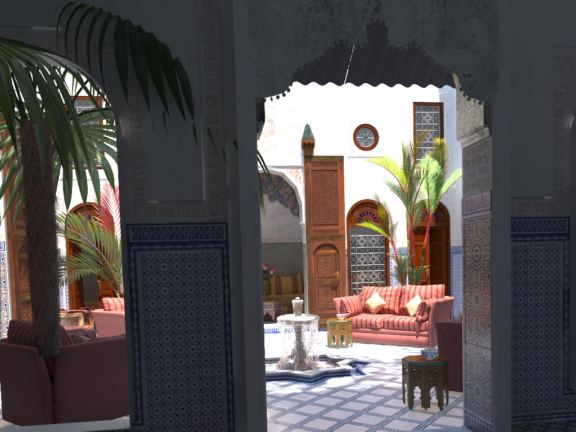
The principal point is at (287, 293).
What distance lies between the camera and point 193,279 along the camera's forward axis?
7.81ft

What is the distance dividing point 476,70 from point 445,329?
1861mm

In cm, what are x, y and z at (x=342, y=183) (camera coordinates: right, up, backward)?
(79, 158, -708)

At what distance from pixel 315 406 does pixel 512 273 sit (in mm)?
1545

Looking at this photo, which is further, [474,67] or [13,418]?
[13,418]

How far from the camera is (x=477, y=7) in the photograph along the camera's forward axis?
221cm

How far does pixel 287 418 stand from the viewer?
10.4 ft

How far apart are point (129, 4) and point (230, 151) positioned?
0.79m

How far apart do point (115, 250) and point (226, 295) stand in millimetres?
3690

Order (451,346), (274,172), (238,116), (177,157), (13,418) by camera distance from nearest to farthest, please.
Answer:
(238,116) < (177,157) < (13,418) < (451,346) < (274,172)

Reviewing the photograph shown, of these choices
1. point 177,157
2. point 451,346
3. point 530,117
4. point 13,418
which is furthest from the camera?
point 451,346

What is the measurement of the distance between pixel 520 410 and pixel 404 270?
4.08 m

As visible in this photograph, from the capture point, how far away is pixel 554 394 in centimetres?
268

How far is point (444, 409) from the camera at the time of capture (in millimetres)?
3238

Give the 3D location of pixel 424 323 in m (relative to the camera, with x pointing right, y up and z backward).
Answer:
(1.53, -0.33, -5.54)

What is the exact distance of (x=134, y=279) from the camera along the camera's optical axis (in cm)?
234

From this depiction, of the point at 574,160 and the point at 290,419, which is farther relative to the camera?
the point at 290,419

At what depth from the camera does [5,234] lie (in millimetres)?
4910

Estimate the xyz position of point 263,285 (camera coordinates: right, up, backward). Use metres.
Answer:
(-0.40, 0.14, -8.00)

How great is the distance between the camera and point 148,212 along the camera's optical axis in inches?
91.8

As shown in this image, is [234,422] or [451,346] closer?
[234,422]

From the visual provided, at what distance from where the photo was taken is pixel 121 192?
87.5 inches

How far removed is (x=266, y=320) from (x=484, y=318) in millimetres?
5802
